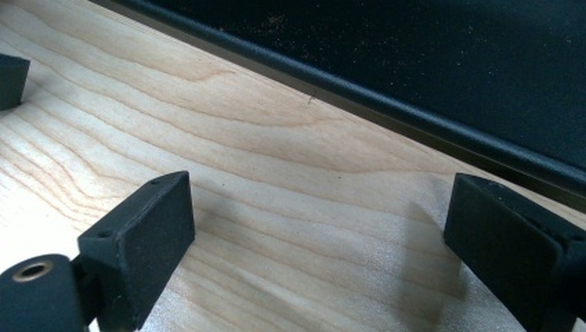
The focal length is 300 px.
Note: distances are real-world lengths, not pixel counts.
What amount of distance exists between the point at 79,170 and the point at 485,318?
0.568 feet

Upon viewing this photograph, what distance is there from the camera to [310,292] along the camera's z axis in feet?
0.377

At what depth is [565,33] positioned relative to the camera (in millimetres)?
136

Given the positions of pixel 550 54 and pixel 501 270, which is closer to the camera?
pixel 501 270

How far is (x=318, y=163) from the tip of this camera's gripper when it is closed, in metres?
0.021

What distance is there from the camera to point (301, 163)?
0.133 metres

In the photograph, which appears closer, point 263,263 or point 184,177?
point 184,177

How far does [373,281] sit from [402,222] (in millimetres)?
26

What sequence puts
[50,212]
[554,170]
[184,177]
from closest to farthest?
1. [184,177]
2. [554,170]
3. [50,212]

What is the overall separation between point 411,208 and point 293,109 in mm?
68

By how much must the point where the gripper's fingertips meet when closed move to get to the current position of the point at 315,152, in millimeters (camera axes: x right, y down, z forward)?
(2, -12, 22)

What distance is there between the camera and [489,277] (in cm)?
7.5

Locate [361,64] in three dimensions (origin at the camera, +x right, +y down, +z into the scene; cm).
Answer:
(3.1, -4.6, 13.6)

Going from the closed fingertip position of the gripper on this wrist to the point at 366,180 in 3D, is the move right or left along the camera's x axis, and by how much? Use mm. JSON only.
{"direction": "right", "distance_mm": 23}

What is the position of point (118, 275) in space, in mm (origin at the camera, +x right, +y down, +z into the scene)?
(-35, 22, 60)

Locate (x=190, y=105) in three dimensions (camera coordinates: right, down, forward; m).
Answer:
(-0.050, -0.029, 0.147)

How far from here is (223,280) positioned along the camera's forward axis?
11.8 cm

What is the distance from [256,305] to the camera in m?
0.115

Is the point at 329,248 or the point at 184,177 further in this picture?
the point at 329,248

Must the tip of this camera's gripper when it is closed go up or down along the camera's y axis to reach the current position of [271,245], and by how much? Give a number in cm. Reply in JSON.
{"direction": "down", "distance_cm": 2.6}

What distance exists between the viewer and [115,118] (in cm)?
14.7

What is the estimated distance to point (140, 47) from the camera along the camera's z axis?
16.3cm

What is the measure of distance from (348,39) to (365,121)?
0.133 feet

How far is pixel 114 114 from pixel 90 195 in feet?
0.137

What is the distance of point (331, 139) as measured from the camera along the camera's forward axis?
0.136 m

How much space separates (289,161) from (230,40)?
0.068 m

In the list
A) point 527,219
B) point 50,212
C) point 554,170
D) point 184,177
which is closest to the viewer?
point 527,219
